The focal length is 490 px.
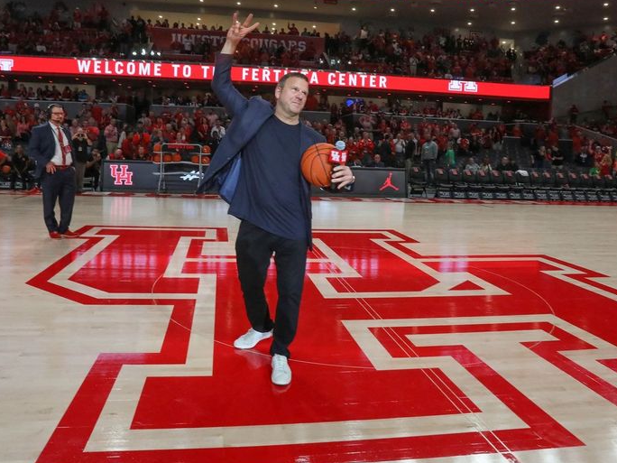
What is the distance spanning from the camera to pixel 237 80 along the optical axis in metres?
22.1

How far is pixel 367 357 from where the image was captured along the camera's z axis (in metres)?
3.39

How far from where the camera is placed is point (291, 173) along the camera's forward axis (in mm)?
2896

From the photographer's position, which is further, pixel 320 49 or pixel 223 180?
pixel 320 49

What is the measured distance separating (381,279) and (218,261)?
1.94m

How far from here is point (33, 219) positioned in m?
8.21

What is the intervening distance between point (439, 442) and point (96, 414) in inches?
67.2

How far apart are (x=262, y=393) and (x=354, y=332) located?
1193mm

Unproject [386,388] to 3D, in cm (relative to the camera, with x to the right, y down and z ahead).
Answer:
(46, 92, 296)

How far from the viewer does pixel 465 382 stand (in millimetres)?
3077

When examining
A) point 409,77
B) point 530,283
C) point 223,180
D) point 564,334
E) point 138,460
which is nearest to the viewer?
point 138,460

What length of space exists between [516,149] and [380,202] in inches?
457

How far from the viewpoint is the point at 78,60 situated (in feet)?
68.6

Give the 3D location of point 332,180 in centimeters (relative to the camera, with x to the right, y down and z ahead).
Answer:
(13, -28, 264)

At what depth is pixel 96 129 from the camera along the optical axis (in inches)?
568

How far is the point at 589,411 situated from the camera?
9.16ft

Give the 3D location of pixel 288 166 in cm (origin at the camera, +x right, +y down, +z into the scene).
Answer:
(-12, -39, 289)

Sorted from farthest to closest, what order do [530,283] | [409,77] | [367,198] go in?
[409,77], [367,198], [530,283]

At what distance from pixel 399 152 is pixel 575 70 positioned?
16.1 m

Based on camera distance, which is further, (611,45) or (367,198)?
(611,45)

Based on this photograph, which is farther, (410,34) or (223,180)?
(410,34)

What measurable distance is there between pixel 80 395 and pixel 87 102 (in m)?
21.1

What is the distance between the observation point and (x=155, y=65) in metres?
21.4
